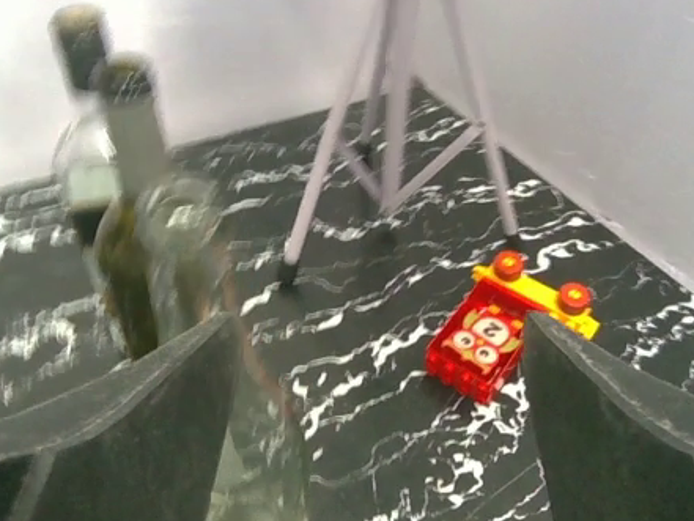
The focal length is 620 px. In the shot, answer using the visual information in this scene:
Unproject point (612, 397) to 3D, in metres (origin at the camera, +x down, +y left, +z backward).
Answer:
(0.021, -0.040, -0.091)

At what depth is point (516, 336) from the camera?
1.727 feet

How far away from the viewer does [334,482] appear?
457mm

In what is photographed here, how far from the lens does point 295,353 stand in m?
0.544

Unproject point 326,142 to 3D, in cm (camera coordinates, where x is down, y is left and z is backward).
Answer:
(-10.3, 1.7, -53.8)

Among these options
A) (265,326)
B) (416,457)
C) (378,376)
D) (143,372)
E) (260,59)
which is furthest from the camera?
(260,59)

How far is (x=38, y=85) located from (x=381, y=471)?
0.565 meters

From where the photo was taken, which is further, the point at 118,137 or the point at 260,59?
the point at 260,59

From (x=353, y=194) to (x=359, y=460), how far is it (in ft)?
1.092

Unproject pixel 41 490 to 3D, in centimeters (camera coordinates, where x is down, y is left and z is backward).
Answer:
(2.4, 3.2, -6.7)

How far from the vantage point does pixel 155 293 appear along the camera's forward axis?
0.232 m

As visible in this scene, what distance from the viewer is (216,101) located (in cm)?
82.1

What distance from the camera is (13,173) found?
2.466 feet

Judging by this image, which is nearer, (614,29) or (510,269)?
(510,269)

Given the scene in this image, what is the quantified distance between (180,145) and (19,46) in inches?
7.78

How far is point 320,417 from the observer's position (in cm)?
49.7

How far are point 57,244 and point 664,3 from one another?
640 mm

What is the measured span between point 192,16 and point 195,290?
60.9cm

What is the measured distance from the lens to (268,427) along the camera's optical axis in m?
0.293

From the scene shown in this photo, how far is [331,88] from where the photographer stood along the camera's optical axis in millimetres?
901

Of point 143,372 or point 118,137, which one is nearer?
point 143,372

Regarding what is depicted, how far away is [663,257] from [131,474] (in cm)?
66.0

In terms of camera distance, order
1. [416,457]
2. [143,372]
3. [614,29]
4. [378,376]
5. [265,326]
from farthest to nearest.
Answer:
[614,29] → [265,326] → [378,376] → [416,457] → [143,372]
